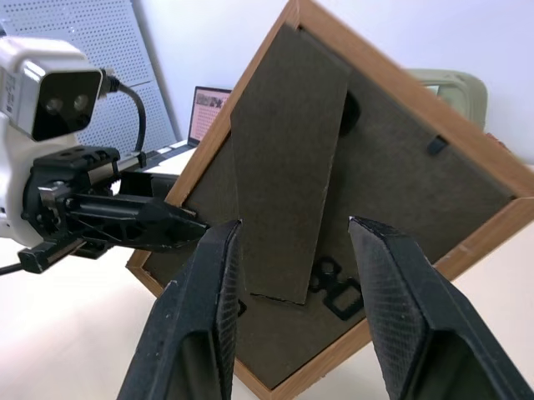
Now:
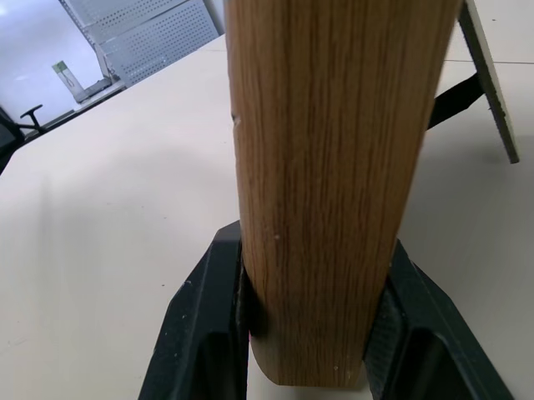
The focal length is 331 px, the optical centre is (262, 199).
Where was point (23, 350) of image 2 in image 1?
out of view
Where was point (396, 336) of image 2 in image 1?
on the gripper
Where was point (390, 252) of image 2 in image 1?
on the gripper
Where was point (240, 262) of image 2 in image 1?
on the gripper
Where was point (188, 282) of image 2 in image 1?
on the gripper
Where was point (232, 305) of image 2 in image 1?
on the gripper
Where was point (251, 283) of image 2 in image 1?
on the gripper
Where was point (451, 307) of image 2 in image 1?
on the gripper
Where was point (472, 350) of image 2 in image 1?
on the gripper
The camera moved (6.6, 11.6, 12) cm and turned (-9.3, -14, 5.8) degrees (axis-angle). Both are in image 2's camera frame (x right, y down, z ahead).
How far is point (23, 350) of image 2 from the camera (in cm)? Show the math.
Same point in image 1: out of view, so can't triangulate
Depth ≈ 16.3 cm
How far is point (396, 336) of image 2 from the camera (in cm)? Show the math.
Same point in image 1: it moves with the camera, so can't triangulate
Depth ≈ 5.7 cm
